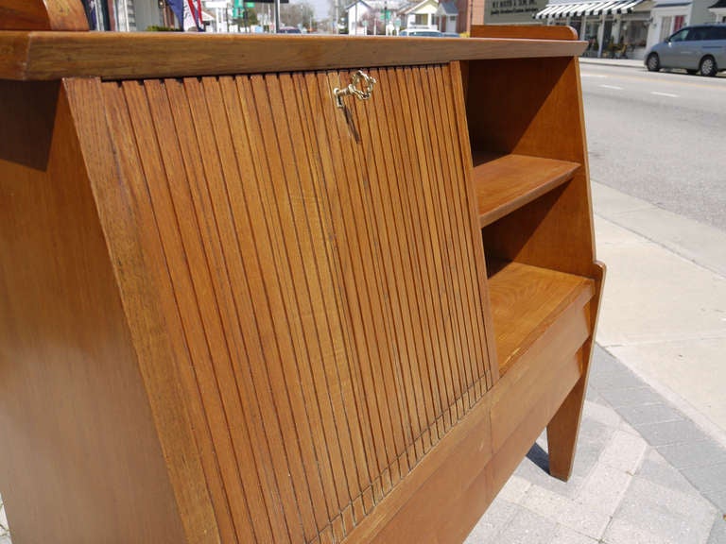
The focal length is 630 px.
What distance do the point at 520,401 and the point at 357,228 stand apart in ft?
3.05

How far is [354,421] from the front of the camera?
1.08 metres

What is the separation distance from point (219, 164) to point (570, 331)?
158cm

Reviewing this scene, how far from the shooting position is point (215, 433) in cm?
84

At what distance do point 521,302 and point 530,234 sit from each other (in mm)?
397

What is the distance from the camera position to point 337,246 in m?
1.03

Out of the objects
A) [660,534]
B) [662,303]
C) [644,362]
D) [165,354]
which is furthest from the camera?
[662,303]

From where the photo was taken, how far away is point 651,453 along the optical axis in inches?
103

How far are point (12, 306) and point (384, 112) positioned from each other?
69 cm

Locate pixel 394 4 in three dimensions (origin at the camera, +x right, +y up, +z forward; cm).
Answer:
(237, 2003, 4703)

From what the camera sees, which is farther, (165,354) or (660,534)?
(660,534)

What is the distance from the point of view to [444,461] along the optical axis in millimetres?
1370

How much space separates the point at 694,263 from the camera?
15.9 feet

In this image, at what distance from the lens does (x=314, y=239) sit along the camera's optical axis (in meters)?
0.98

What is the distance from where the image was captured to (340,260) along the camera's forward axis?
1035 millimetres

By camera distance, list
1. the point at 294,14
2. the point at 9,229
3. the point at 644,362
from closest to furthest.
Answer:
the point at 9,229, the point at 644,362, the point at 294,14

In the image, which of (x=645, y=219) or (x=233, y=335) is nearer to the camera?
(x=233, y=335)

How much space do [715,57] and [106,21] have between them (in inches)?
632

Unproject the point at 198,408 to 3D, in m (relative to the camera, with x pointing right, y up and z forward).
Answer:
(-0.22, -0.18, 0.82)

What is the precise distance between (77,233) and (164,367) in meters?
0.19

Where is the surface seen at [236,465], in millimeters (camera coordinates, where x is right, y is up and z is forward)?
(-175, -268, 872)

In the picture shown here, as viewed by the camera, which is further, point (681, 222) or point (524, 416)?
point (681, 222)

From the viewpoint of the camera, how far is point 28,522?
1.29 m
